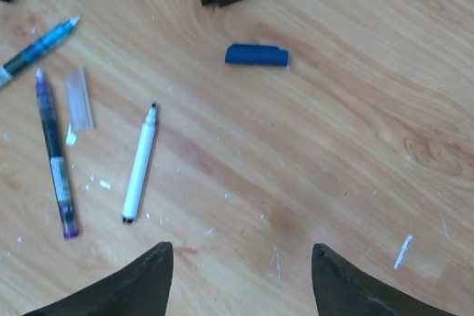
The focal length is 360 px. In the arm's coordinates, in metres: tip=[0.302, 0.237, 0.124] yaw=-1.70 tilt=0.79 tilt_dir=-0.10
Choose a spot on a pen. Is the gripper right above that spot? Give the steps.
Pen: pixel (43, 91)
Spot straight below the gripper: (239, 219)
Gap right in the picture ≈ -0.137 m
Gap up in the picture ≈ 0.089 m
Picture right, in the arm's axes = (cos(yaw), sin(yaw)) = (cos(-1.70), sin(-1.70)) = (-0.129, -0.992)
Picture up, in the arm's axes = (-sin(yaw), cos(yaw)) = (0.992, -0.129)
Move = gap right × picture right + gap up × picture up = -0.137 × (-0.129, -0.992) + 0.089 × (0.992, -0.129) = (0.106, 0.124) m
Target = tip + move = (0.302, 0.237) + (0.106, 0.124) = (0.408, 0.361) m
Distance to move = √(0.106² + 0.124²) = 0.163 m
Lined up (within 0.02 m)? 0.163 ≥ 0.02, so no
